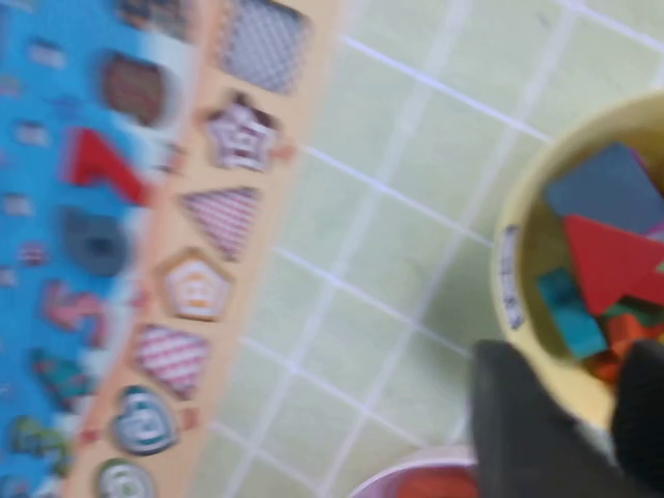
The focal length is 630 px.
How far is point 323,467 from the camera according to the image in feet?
1.015

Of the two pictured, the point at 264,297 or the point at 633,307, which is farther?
the point at 264,297

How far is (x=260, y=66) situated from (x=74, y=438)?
219 mm

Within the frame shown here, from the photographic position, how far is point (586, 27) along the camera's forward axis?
0.254 meters

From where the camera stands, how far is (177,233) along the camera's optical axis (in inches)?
12.27

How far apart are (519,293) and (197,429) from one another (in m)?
0.176

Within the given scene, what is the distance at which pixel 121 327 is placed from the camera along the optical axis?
32.6 centimetres

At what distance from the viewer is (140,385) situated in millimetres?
328

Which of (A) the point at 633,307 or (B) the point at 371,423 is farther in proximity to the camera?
(B) the point at 371,423

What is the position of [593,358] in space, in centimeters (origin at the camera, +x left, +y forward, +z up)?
(-10.1, 24.9, -4.0)

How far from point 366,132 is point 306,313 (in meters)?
0.090

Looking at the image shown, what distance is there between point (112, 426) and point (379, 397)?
145 mm

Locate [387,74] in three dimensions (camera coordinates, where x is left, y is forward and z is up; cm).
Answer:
(-2.3, 27.5, 7.9)

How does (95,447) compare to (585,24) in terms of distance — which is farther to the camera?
(95,447)

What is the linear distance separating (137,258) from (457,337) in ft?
0.531

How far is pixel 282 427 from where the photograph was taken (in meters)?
0.313

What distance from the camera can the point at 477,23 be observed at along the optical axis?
263 mm

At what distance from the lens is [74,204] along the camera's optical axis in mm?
324

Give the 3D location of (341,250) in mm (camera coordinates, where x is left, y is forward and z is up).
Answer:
(-4, 294, 2)

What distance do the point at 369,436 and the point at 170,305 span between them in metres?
0.118

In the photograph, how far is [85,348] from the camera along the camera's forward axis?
0.334 meters
